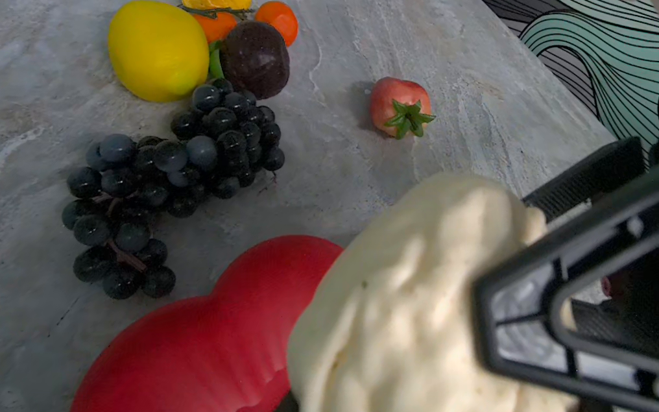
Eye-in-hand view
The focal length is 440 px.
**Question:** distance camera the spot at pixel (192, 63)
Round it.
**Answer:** around 38 centimetres

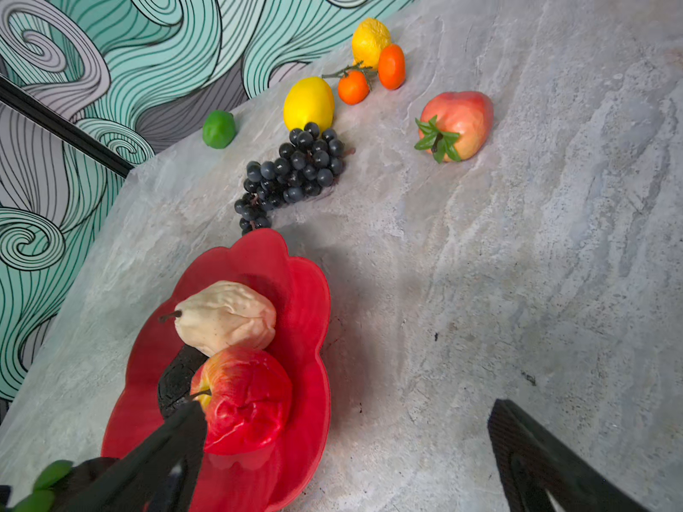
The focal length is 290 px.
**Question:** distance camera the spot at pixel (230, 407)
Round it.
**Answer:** around 20 centimetres

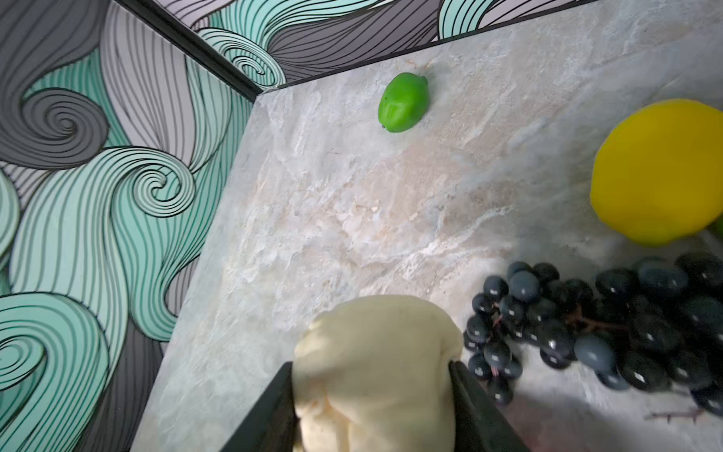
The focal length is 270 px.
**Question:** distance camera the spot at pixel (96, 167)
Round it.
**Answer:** around 46 centimetres

